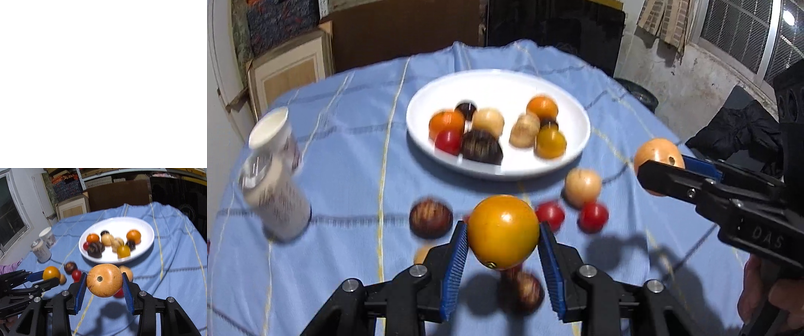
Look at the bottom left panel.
- the larger tan-orange fruit located at [104, 280] compared to the spot at pixel [78, 301], nearer: spot at pixel [78, 301]
- estimated depth of the spot at pixel [112, 194] (cm): 115
- closest to lens, the spot at pixel [146, 253] or the spot at pixel [25, 247]: spot at pixel [146, 253]
- the larger tan-orange fruit located at [104, 280] to the spot at pixel [59, 254] dist (cm): 34
- the spot at pixel [60, 234] depth value (cm): 53
